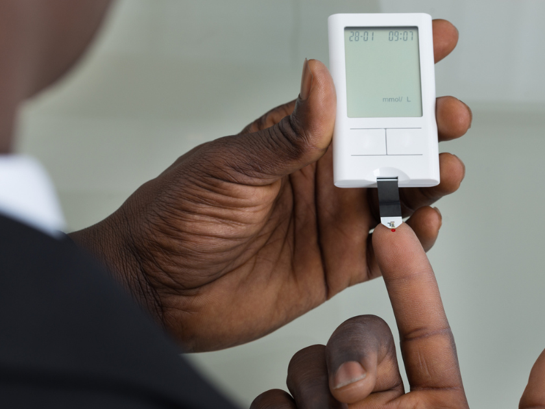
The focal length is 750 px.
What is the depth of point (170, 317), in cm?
41.5
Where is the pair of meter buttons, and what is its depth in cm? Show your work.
Pixel: (387, 141)
Edge pixels: (346, 140), (426, 141)
Size in pixels = sqrt((426 - 346)^2 + (141 - 140)^2) = 80 px
Actual size ≈ 4.0 cm
Distance from the camera = focal length * actual size / size in pixels = 750 * 4.0 / 80 = 37.5 cm
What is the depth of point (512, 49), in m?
0.581
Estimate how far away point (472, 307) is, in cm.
45.5
